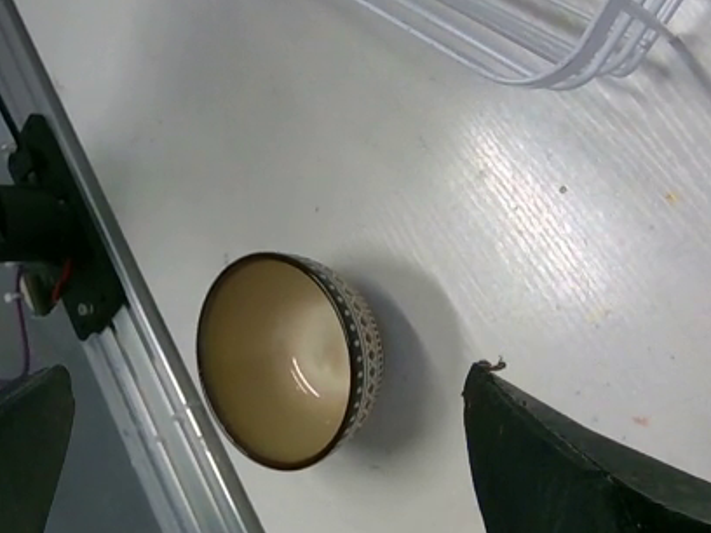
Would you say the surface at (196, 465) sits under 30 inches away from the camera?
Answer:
yes
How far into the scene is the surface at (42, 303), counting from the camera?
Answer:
574 millimeters
